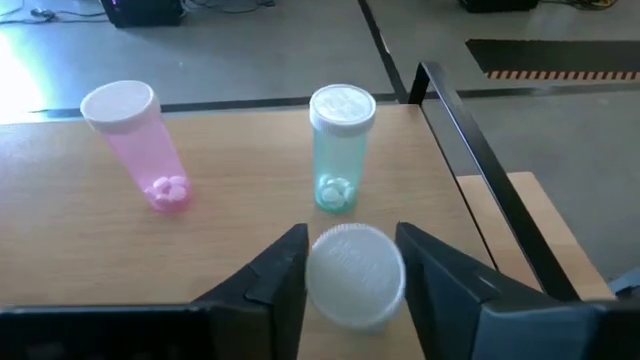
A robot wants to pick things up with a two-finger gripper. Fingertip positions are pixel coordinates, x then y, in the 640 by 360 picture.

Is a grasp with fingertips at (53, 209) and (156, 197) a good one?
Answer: No

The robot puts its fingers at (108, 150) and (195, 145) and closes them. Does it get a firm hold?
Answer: Yes

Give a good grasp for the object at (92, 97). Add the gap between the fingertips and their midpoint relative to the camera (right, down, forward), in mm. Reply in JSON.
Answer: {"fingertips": [[90, 179], [200, 133]], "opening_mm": 49, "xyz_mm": [-81, -12, 146]}

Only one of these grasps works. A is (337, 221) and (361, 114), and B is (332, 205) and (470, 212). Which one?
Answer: A

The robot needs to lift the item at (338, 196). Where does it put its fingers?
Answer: [[288, 155], [392, 160]]

